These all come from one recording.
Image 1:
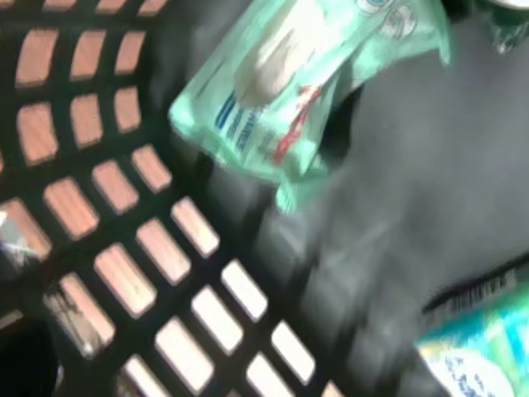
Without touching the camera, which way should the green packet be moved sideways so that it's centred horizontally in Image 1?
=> Left
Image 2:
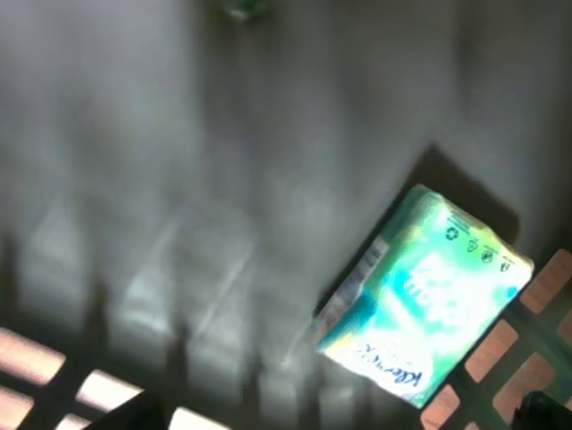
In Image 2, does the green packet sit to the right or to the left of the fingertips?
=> Right
